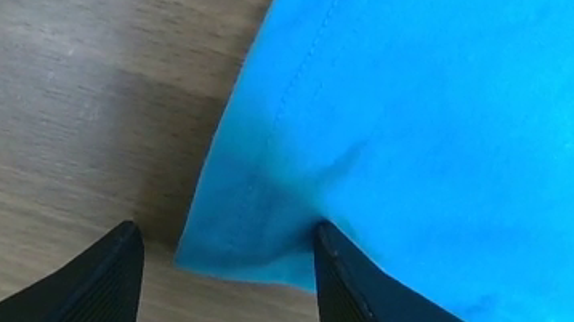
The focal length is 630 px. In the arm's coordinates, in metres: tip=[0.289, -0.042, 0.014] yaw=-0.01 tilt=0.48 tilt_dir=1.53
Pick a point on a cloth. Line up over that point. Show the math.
Cloth: pixel (501, 72)
Spot straight below the gripper: (224, 234)
Gap right in the image ≈ 0.061 m
Gap up in the image ≈ 0.040 m
Image right, in the arm's axes = (cos(yaw), sin(yaw)) = (cos(-0.01), sin(-0.01)) = (1.000, -0.010)
Image up, in the arm's axes = (-sin(yaw), cos(yaw)) = (0.010, 1.000)
Move = gap right × image right + gap up × image up = 0.061 × (1.000, -0.010) + 0.040 × (0.010, 1.000) = (0.061, 0.039) m
Goal = tip + move = (0.289, -0.042) + (0.061, 0.039) = (0.350, -0.003) m
Length of the move = √(0.061² + 0.039²) = 0.072 m
Lined up to begin with (within 0.02 m)? 0.072 ≥ 0.02, so no
